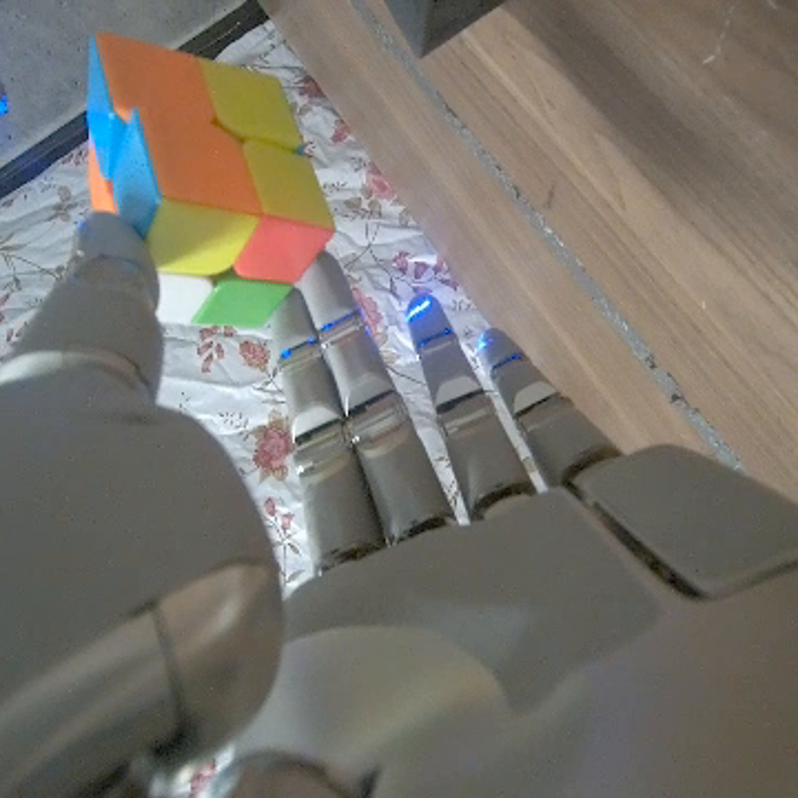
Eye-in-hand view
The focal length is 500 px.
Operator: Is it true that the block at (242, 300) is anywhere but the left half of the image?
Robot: No
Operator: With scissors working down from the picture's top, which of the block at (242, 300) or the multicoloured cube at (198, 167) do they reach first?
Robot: The multicoloured cube
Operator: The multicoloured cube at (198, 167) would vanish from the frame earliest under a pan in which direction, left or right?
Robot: Right
